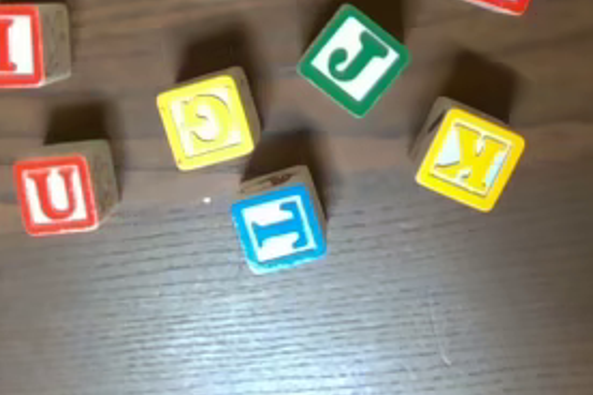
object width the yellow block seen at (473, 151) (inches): 1.2
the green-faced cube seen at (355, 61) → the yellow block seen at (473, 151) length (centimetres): 5.3
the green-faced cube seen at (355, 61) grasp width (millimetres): 30
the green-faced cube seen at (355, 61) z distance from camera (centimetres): 24.8
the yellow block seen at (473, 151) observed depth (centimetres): 25.0
